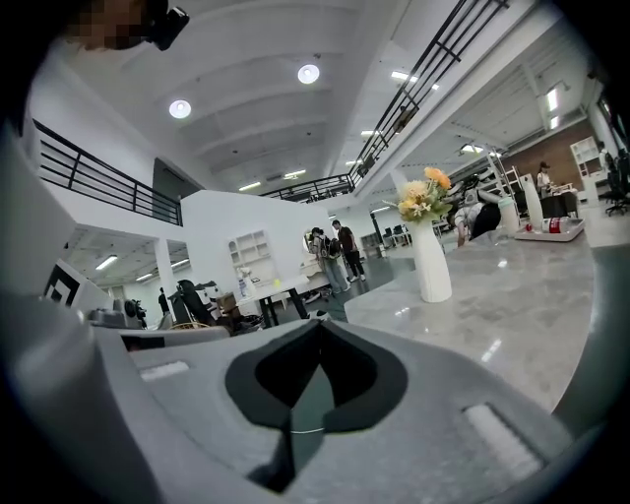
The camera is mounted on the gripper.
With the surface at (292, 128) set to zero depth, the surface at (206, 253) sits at -1.65 m.
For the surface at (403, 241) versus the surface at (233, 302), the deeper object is the surface at (403, 241).
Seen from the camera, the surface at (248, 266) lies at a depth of 3.44 m.
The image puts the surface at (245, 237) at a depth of 3.48 m.
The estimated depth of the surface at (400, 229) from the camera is 5.67 m.
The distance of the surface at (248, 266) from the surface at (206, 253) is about 1.27 m.
